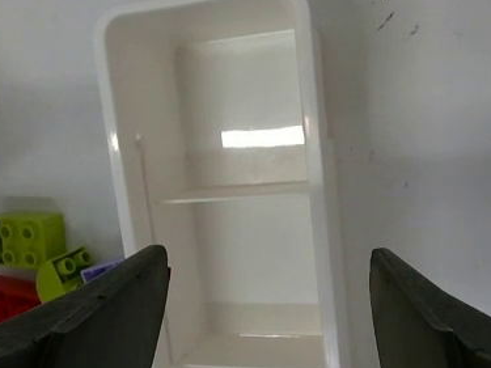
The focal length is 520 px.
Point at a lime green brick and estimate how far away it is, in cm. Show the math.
Location: (17, 239)
Opposite edges: (22, 212), (22, 267)
Size in the image = 267 - 212 = 55 px
Physical size ~ 3.4 cm
Depth = focal length * physical size / size in the image = 520 * 3.4 / 55 = 32.1 cm
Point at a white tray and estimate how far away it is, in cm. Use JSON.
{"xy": [210, 77], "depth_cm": 27.6}
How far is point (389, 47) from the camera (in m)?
0.252
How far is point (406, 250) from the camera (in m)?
0.267
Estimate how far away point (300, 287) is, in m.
0.282
